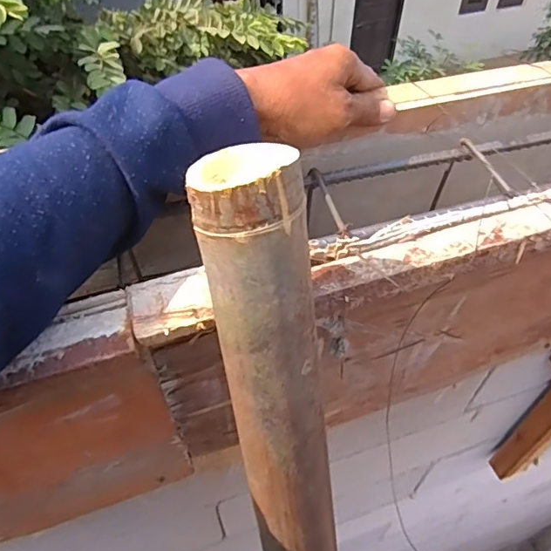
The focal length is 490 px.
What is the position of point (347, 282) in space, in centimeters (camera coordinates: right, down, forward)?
(4.4, 0.3, 29.6)

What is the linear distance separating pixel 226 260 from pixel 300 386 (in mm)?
86

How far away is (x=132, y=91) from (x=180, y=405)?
24.9 centimetres

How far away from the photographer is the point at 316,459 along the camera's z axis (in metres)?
0.304

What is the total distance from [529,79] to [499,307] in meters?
0.202

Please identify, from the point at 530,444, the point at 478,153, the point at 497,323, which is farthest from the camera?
the point at 530,444

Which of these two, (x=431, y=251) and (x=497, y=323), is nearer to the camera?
(x=431, y=251)

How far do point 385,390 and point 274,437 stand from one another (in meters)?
0.247

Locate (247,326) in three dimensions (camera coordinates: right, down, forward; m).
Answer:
(-0.013, 0.024, 0.240)

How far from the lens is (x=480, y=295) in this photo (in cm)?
41.8

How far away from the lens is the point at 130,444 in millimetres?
428

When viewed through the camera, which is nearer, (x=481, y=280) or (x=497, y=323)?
(x=481, y=280)

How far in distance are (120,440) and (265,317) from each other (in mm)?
248

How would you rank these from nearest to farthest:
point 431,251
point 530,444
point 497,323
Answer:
point 431,251 → point 497,323 → point 530,444

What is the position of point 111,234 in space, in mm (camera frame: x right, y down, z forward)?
(-93, -25, 278)

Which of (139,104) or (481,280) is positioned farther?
(481,280)

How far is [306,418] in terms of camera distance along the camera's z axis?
281 millimetres

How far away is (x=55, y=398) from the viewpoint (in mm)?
347

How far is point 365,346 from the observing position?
425 mm

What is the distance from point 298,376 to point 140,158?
0.146 metres

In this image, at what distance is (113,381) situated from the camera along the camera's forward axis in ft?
1.159

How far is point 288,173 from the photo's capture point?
205 mm

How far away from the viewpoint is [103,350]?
27.6 centimetres
